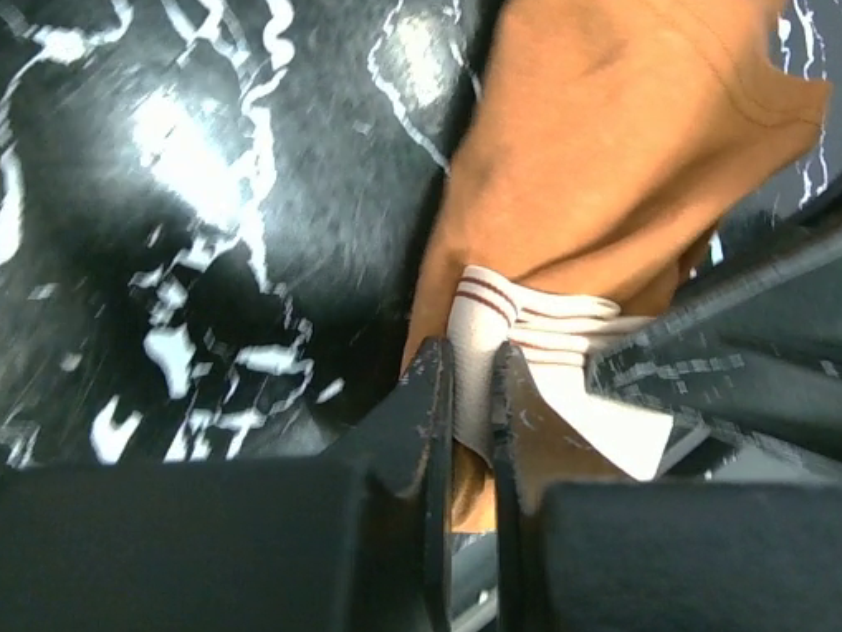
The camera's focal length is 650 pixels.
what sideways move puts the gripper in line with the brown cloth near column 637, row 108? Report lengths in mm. right by 38 mm
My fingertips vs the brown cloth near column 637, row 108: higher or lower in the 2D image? lower
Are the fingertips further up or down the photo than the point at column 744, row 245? down
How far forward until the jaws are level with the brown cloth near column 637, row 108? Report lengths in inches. 2.0 in
